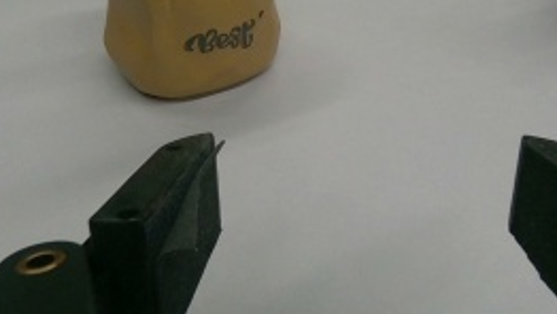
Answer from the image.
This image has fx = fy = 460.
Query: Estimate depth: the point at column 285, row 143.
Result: About 21 cm.
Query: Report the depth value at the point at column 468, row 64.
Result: About 27 cm.
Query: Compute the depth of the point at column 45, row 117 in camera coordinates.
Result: About 22 cm.
